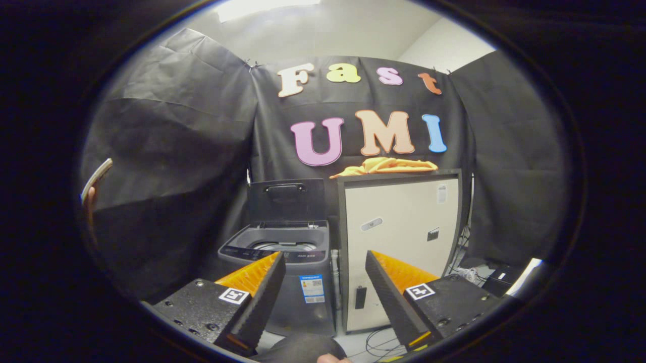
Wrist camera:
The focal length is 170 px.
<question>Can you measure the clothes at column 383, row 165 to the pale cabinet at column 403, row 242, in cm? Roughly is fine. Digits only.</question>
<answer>23</answer>
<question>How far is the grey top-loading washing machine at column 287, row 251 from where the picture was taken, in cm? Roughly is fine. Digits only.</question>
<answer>46</answer>
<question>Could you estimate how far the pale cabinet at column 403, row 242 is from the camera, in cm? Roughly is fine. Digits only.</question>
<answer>36</answer>
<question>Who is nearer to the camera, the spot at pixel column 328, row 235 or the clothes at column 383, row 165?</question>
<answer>clothes at column 383, row 165</answer>
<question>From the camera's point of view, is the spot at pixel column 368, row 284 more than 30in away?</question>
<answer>nope</answer>
